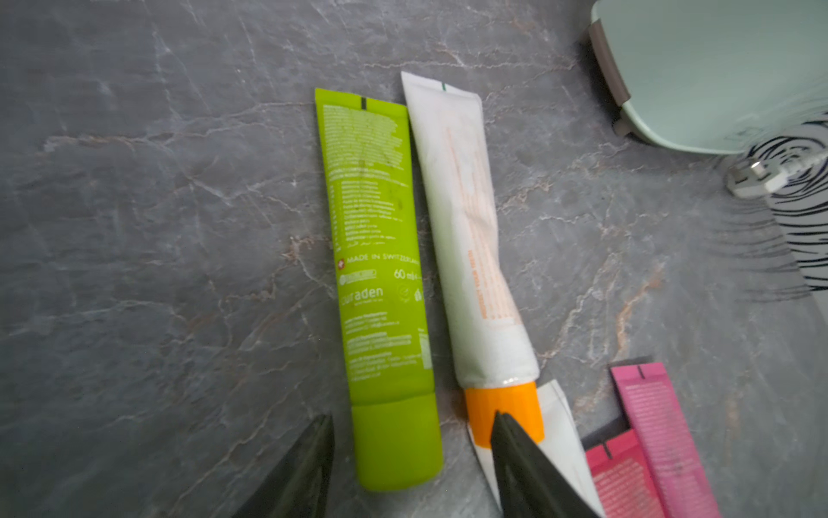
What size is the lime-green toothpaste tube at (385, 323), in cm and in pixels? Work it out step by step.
Real size ~ 14.7 cm
Edge pixels: (360, 96), (404, 488)
Apparent size = sqrt((404 - 360)**2 + (488 - 96)**2) = 394 px
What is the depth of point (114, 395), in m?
0.086
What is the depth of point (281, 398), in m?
0.102
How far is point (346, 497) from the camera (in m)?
0.101
